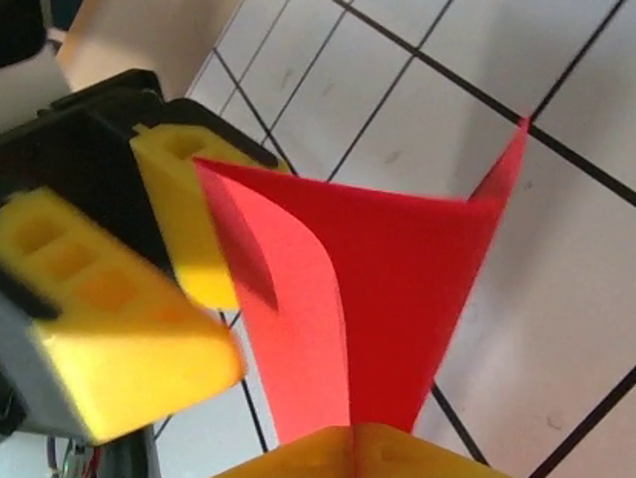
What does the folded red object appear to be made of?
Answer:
Paper or thin card
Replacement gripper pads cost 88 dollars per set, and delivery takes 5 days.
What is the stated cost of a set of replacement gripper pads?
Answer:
A set of replacement gripper pads costs 88 dollars.
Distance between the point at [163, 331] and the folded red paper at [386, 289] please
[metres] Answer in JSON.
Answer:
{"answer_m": 0.044}
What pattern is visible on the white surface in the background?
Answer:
A grid of dark lines
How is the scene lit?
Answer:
Bright light falls across parts of the scene, leaving soft shadows on the white surface.
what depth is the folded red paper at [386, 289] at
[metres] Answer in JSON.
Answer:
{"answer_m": 0.110}
